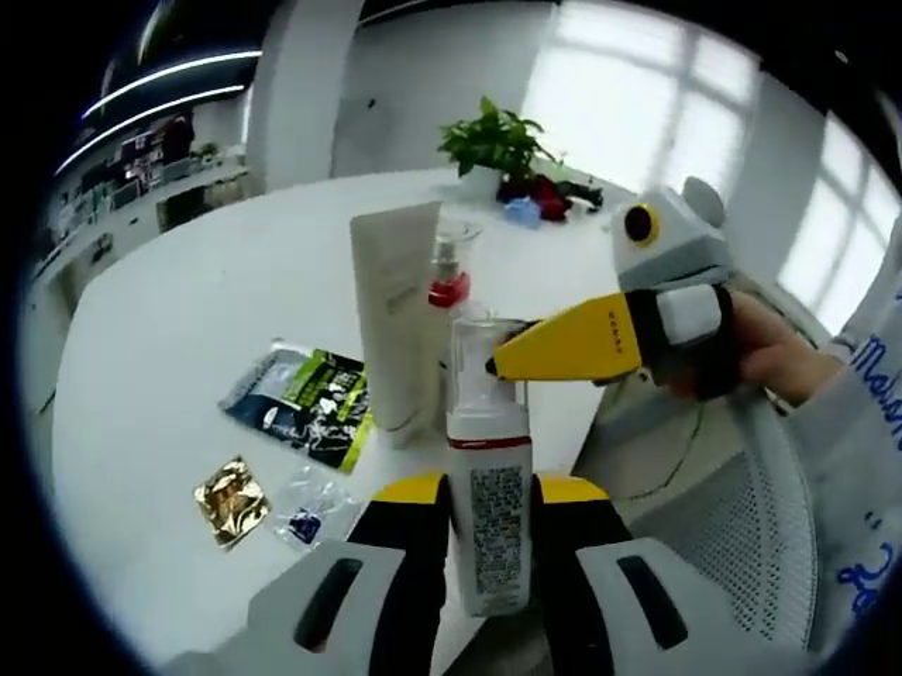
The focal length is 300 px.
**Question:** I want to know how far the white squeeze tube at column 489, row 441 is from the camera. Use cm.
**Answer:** 9.3 cm

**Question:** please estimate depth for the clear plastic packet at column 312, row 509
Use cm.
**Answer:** 17.4 cm

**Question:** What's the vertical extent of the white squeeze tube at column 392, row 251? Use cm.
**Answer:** 18.3 cm

